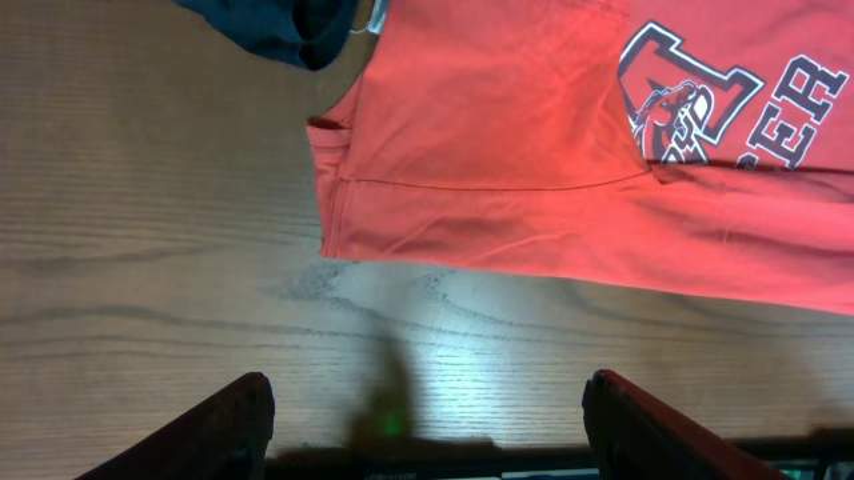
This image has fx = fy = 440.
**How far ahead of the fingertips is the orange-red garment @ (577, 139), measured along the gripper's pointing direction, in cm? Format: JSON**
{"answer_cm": 24.7}

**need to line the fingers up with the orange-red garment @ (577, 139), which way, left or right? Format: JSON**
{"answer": "right"}

